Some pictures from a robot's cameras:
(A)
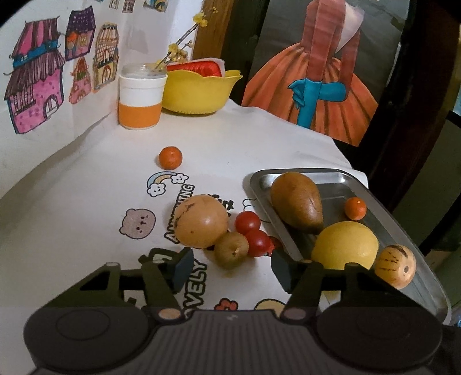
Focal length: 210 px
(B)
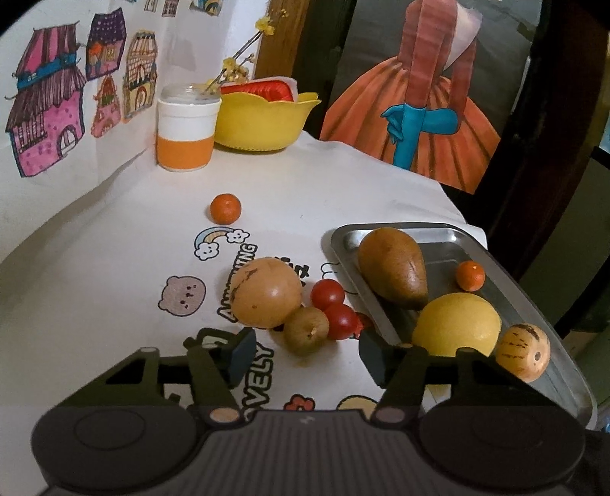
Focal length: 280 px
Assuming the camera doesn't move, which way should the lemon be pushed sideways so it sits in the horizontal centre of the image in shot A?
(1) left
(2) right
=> (1) left
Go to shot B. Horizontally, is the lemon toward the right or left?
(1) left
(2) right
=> (2) right
